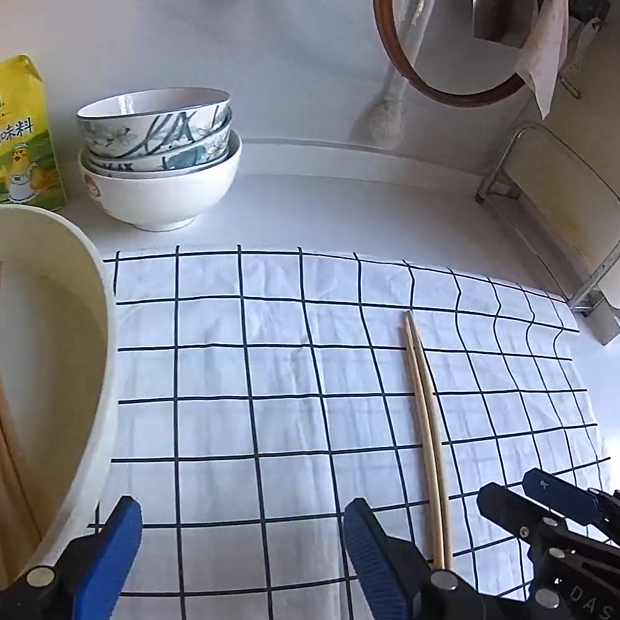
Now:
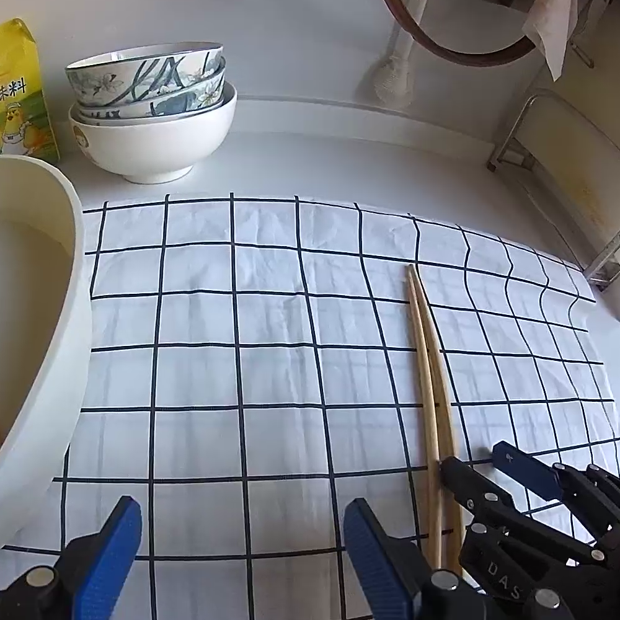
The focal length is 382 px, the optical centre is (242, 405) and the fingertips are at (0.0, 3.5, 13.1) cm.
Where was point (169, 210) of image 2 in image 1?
[180, 262]
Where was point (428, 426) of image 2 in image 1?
[427, 463]
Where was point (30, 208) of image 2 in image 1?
[44, 258]
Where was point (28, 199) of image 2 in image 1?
[42, 249]
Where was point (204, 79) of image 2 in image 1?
[213, 132]
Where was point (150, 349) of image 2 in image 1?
[170, 402]
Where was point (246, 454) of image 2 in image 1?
[263, 498]
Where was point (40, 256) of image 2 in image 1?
[58, 308]
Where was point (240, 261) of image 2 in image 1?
[249, 315]
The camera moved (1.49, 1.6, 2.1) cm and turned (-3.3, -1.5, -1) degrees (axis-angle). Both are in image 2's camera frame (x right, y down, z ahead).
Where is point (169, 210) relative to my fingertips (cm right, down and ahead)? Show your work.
Same point in image 1: (180, 262)
Lens distortion: too large to triangulate
Estimated depth: about 24.5 cm
Right of the camera: about -5.2 cm
Down from the camera: about -14.1 cm
Offset = (right, down, depth) - fingertips = (-5.2, -14.1, 24.5) - (0.0, 3.5, 13.1) = (-5.2, -17.6, 11.4) cm
Between the fingers? no
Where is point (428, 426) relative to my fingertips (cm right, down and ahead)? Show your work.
Same point in image 1: (427, 463)
Lens distortion: too large to triangulate
Estimated depth: about 20.7 cm
Right of the camera: about 11.0 cm
Down from the camera: about 1.2 cm
Offset = (right, down, depth) - fingertips = (11.0, 1.2, 20.7) - (0.0, 3.5, 13.1) = (11.0, -2.3, 7.6) cm
Between the fingers? no
